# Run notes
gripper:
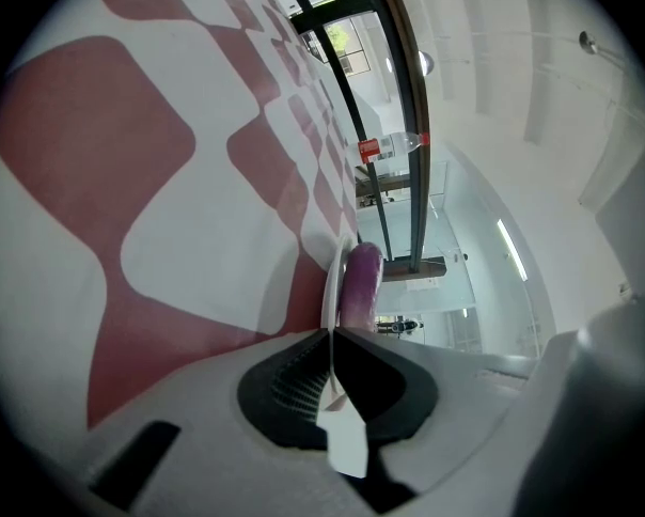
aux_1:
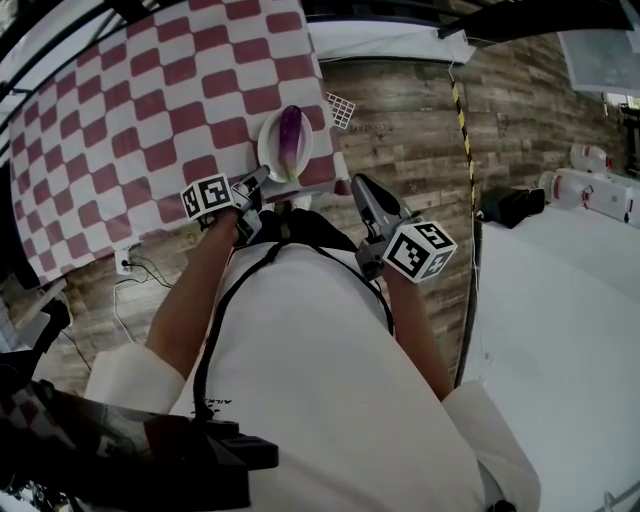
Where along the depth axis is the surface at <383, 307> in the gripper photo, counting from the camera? 3.461 metres
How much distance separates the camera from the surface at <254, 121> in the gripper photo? 0.087 metres
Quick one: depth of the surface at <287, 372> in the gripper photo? 0.067 metres
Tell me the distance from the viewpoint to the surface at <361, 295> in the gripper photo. 0.138 metres
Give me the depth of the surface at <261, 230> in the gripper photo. 0.090 metres
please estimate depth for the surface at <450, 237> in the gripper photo 3.223 metres
